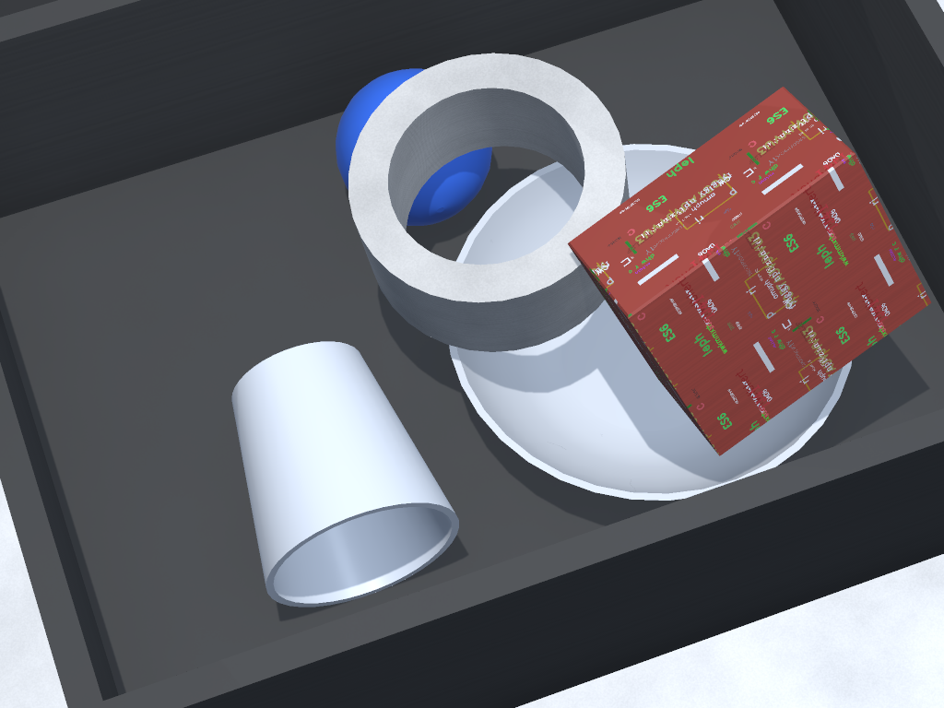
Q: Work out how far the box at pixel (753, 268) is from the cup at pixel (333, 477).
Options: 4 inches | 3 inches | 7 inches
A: 7 inches
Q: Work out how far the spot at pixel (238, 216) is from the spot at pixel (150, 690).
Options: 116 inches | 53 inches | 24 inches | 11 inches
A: 11 inches
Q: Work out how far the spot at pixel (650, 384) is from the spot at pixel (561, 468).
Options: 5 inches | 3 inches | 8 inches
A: 3 inches
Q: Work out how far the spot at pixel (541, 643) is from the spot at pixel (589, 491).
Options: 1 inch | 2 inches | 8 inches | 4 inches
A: 4 inches
